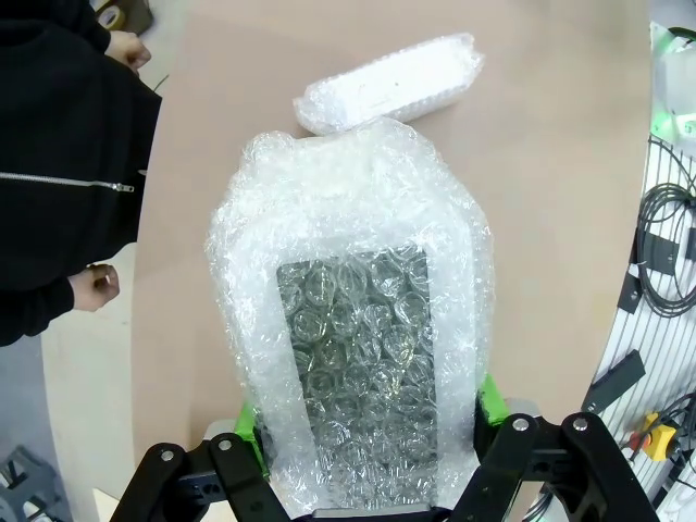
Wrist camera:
**Question:** For this image, determine the depth of pixel (564, 343). [centimeters] Format: JSON
**Answer:** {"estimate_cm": 42.8}

**Question:** Which has more distance from the camera: pixel (171, 398) or pixel (423, 388)? Format: JSON
**Answer:** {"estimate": "pixel (171, 398)"}

**Question:** Need depth of pixel (168, 421) from the camera. [centimeters] Format: JSON
**Answer:** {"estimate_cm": 46.5}

**Question:** What distance separates pixel (127, 160) from the camera (centimeters)? Format: JSON
**Answer:** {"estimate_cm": 46.0}

**Question:** Under 20 cm from the camera, pixel (325, 491)? Format: JSON
**Answer:** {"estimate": true}

